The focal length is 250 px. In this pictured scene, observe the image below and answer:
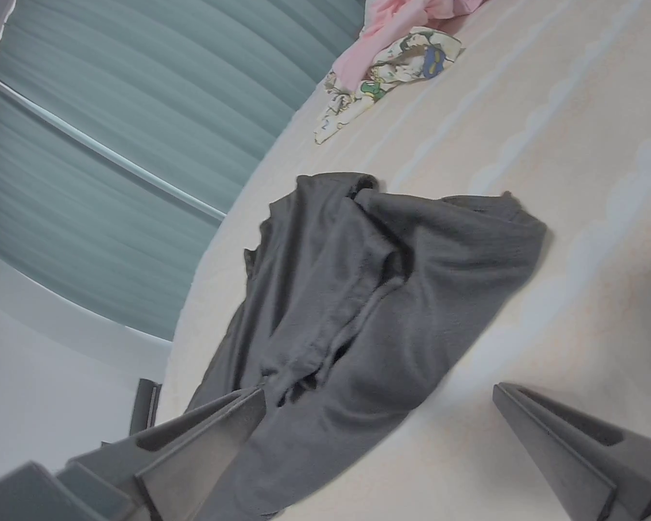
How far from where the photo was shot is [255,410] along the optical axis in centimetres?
8.8

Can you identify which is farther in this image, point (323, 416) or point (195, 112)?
point (195, 112)

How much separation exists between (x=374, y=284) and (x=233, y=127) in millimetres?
1653

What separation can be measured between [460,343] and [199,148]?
178.2cm

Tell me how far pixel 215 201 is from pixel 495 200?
1832 millimetres

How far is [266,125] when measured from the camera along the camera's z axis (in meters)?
1.457

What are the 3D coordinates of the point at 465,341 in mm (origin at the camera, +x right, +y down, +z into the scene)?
(59, 35, 93)

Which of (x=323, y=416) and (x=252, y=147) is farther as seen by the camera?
(x=252, y=147)

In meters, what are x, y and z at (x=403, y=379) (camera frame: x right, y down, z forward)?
(0.034, 0.054, 0.102)

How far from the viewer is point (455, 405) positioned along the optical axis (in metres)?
0.085

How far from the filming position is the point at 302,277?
0.827ft

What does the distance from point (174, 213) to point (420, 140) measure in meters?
1.890

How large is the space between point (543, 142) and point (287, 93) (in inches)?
63.81

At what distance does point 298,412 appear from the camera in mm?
146

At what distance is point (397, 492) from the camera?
85 millimetres

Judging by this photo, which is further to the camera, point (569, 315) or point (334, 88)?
point (334, 88)

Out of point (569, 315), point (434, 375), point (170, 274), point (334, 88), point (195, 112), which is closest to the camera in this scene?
point (569, 315)

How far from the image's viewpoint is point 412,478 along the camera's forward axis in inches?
3.28

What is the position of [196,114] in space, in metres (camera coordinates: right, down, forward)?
(-0.805, -0.864, 1.344)

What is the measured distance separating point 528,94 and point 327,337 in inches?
8.40

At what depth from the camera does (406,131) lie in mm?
221

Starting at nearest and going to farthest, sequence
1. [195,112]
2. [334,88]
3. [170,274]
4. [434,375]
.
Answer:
[434,375]
[334,88]
[195,112]
[170,274]

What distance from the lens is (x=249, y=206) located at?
78.1cm
